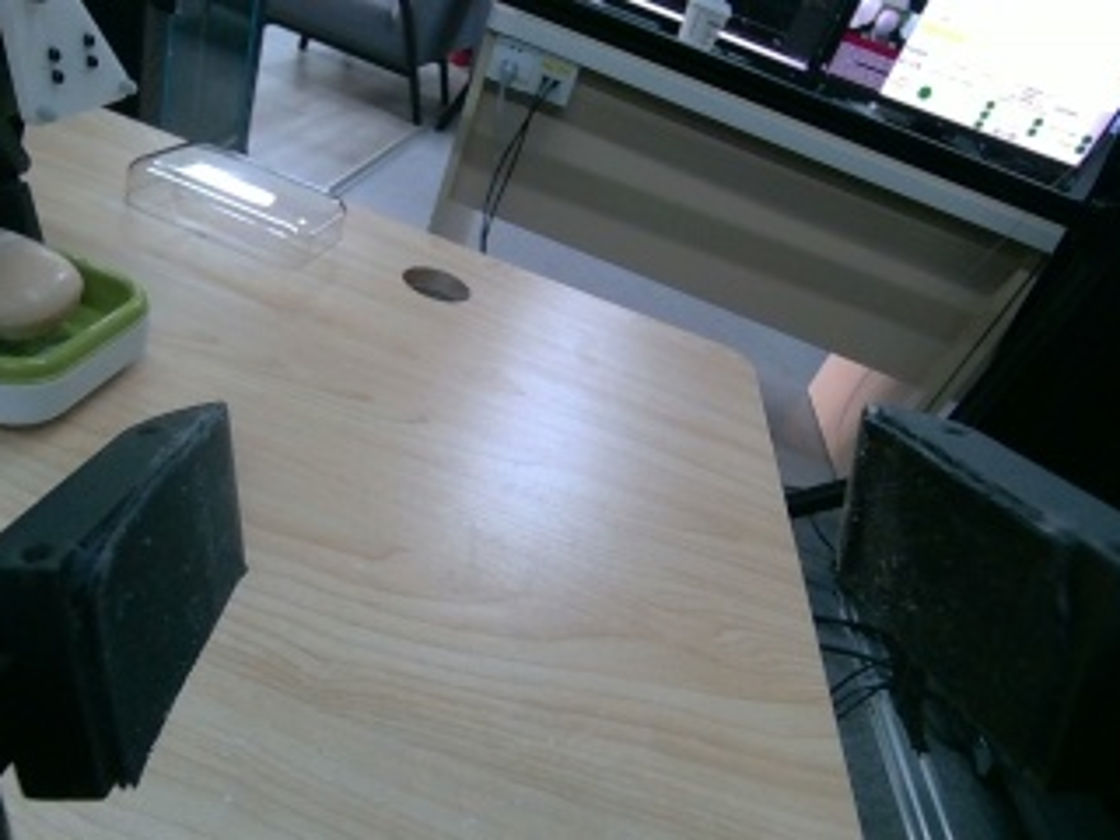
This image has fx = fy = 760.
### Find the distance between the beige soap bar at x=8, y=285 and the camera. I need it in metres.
0.304

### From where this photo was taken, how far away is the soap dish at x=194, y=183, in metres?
0.485

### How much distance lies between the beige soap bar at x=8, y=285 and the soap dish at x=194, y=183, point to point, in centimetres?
20.5

